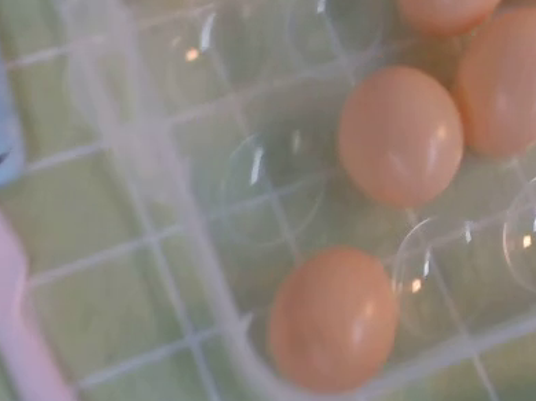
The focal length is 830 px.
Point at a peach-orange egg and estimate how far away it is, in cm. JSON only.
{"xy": [517, 72], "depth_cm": 29.3}
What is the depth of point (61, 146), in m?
0.32
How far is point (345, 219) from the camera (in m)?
0.32
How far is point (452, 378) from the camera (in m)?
0.31
